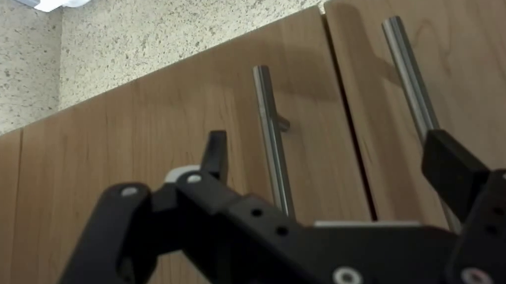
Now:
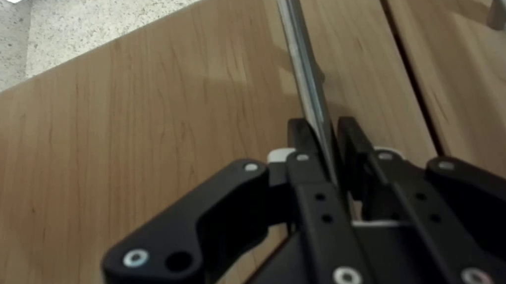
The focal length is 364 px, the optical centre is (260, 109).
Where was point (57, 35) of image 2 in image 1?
[86, 42]
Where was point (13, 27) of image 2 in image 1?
[47, 34]
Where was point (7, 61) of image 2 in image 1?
[44, 66]
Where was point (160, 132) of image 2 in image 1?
[170, 159]
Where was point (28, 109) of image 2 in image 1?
[69, 133]
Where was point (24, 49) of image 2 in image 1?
[58, 54]
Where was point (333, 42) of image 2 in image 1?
[297, 96]
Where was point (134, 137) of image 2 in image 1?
[150, 162]
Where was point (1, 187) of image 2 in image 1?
[52, 195]
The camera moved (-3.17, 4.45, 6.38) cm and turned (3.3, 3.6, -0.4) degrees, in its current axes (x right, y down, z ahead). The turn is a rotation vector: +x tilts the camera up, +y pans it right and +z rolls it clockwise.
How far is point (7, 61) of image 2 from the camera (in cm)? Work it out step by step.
Same point in image 1: (44, 66)
Lens distortion: small
Corrected for the turn = (44, 66) rotated by (-3.3, -3.6, 0.4) degrees = (13, 84)
Shift in y = 84 - 61 = 23 px
Pixels from centre = 84 - 109 = -25 px
Depth = (focal length * move down - pixels from centre * move ahead) / shift = (364 * 4.45 - (-25) * 6.38) / 23 = (1619.8 - (-159.5)) / 23 = 1779.3 / 23 = 77.4 cm
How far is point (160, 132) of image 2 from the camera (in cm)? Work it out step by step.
Same point in image 1: (170, 159)
Lens distortion: small
Corrected for the turn = (170, 159) rotated by (-3.3, -3.6, 0.4) degrees = (144, 181)
Shift in y = 181 - 132 = 49 px
Pixels from centre = 181 - 109 = 72 px
Depth = (focal length * move down - pixels from centre * move ahead) / shift = (364 * 4.45 - 72 * 6.38) / 49 = (1619.8 - 459.36) / 49 = 1160.44 / 49 = 23.7 cm
